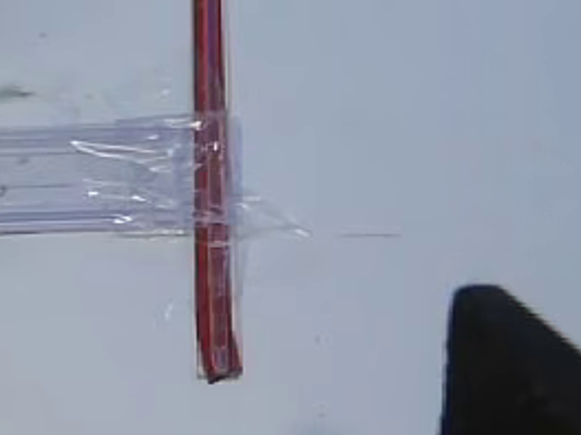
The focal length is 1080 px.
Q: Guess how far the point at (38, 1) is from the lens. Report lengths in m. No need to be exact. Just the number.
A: 0.36
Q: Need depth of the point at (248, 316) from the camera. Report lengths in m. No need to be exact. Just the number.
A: 0.31
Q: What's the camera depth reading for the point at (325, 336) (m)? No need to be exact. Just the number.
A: 0.31
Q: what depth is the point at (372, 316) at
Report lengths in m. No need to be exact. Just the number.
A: 0.32
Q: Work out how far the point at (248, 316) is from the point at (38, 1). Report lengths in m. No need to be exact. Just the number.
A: 0.14
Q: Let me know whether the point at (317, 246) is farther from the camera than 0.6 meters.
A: no
